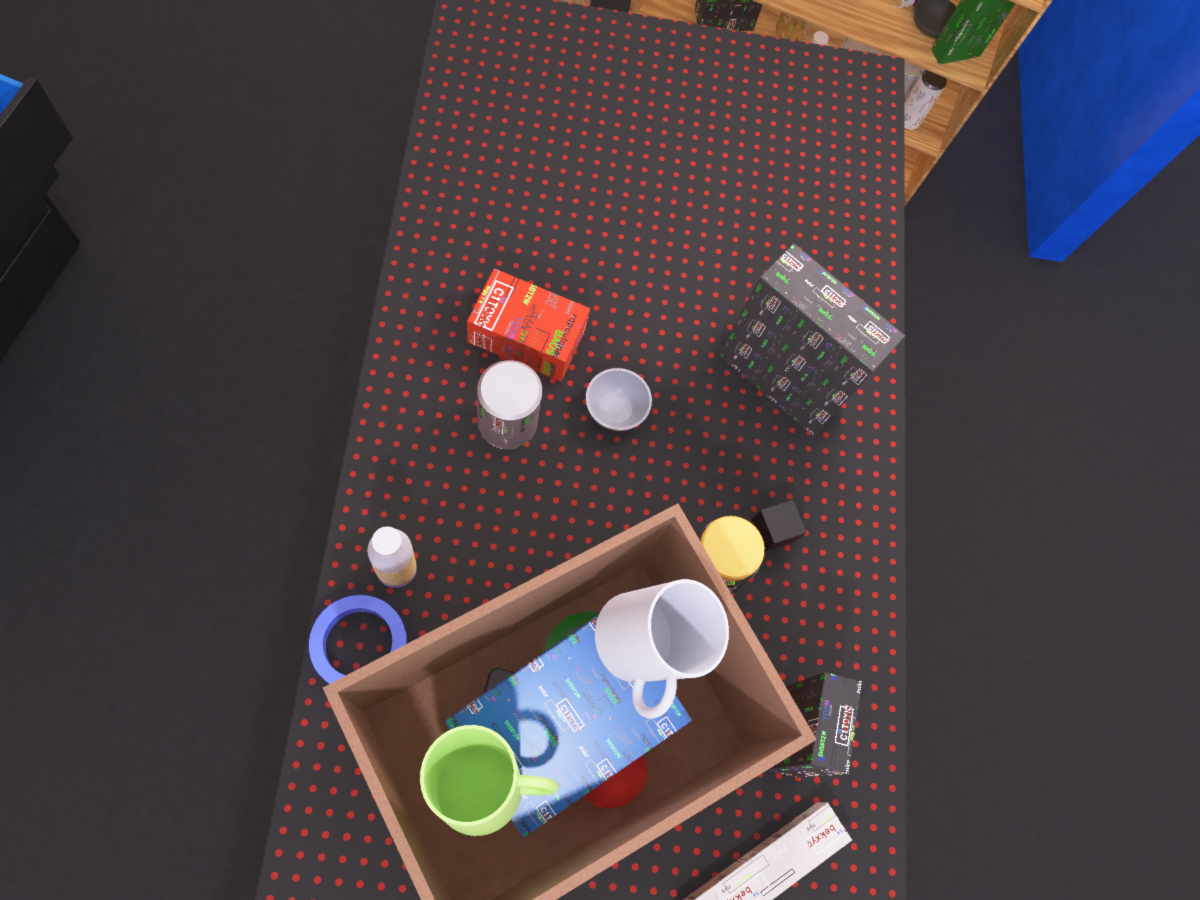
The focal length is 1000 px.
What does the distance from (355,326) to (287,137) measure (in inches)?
18.96

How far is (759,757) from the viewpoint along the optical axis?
0.962m

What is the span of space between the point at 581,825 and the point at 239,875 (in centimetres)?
90.2

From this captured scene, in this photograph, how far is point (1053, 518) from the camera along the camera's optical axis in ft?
6.877

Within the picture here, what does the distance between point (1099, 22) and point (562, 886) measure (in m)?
2.100

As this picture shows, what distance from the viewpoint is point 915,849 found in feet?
6.052

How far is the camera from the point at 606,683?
39.67 inches

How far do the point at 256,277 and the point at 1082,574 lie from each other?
5.932 ft

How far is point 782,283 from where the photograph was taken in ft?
3.668

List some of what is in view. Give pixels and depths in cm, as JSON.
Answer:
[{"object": "box", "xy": [828, 725], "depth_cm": 99.8}, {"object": "cube", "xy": [779, 525], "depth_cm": 119.8}]

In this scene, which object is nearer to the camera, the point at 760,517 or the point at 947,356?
the point at 760,517

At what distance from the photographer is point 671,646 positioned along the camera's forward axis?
3.344ft

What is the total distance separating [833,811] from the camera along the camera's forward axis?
1.101 m

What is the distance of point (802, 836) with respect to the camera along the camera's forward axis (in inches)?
42.84

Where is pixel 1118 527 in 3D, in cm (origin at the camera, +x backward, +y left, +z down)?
(-210.6, -108.9, 16.3)

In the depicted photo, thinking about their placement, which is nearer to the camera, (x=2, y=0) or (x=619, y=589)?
(x=619, y=589)

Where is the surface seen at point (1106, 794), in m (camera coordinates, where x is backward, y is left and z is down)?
(-1.918, -0.969, 0.659)
